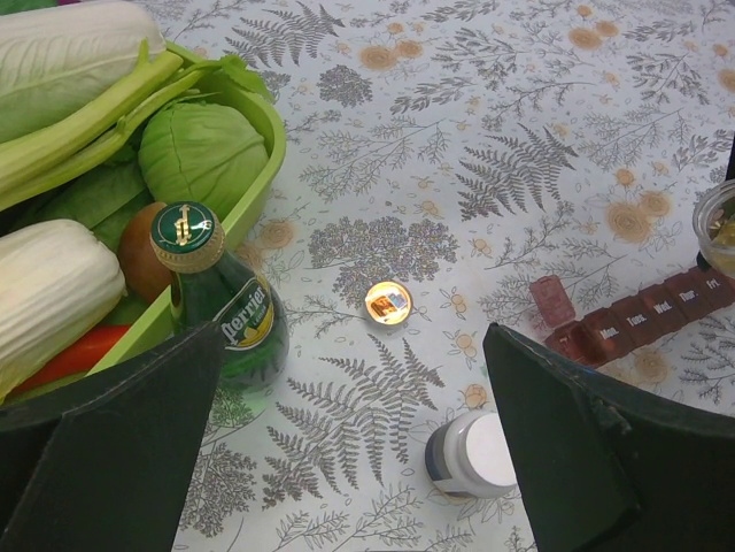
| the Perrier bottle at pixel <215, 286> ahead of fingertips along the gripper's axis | 4.8 centimeters |
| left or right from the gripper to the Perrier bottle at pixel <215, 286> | Left |
